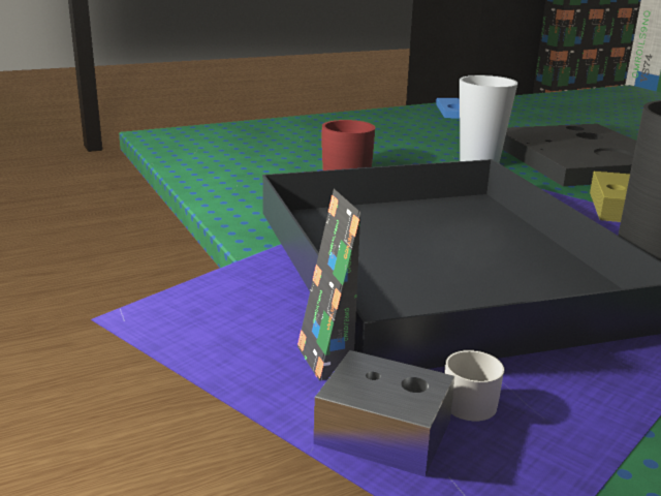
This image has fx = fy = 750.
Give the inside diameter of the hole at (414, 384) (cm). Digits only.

1.7

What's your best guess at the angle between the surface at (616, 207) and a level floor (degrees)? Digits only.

90

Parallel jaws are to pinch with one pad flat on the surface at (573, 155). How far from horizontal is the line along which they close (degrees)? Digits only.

90

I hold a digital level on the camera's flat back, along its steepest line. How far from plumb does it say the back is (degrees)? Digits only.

24

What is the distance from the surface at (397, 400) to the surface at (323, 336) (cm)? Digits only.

9.6

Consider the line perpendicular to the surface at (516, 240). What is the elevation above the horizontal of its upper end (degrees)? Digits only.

90

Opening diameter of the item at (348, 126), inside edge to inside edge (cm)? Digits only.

6.1

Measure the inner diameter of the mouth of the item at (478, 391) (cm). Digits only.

3.6

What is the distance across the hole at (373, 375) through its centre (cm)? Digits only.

1.0

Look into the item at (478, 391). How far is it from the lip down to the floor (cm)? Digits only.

2.8

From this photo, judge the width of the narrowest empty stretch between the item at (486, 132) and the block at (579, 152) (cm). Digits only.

3.6

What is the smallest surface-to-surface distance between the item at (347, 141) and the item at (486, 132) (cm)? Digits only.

12.6

